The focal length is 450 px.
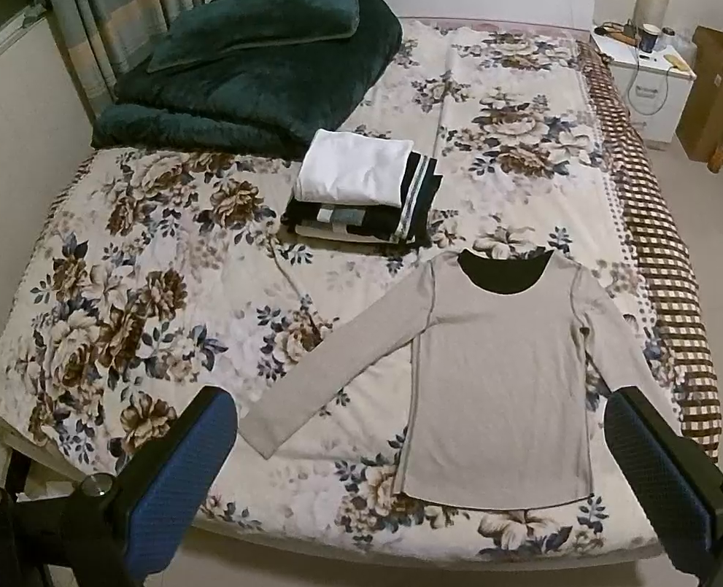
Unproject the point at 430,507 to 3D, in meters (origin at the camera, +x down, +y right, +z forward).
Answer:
(0.340, 0.101, 0.653)

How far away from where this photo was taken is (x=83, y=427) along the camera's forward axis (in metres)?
0.777

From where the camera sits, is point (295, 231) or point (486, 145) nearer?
point (295, 231)

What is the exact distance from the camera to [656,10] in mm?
1312

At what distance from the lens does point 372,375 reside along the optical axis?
760mm

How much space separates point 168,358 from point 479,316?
0.598 m

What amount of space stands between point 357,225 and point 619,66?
4.366ft

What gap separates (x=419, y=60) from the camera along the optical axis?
135.1 cm

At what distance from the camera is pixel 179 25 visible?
123.8 cm

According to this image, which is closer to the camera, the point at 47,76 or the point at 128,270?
the point at 128,270

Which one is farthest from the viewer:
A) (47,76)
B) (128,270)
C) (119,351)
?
(47,76)

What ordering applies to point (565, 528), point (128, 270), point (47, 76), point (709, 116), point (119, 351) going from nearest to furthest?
point (565, 528) → point (119, 351) → point (128, 270) → point (47, 76) → point (709, 116)

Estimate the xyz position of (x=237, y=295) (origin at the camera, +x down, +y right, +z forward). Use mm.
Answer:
(7, -250, 889)

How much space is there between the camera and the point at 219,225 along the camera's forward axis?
1002mm

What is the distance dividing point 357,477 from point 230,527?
25.4cm

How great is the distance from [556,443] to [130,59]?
1917 mm

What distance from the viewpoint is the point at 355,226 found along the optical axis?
2.826 ft

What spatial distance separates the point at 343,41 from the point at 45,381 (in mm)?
1194

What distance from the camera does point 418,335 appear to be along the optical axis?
0.784m

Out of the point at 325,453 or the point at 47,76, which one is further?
the point at 47,76

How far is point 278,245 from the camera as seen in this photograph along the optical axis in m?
0.952

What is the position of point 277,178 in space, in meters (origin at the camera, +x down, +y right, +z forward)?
(-0.277, -0.209, 1.068)

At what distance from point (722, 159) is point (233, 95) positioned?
2.025 m
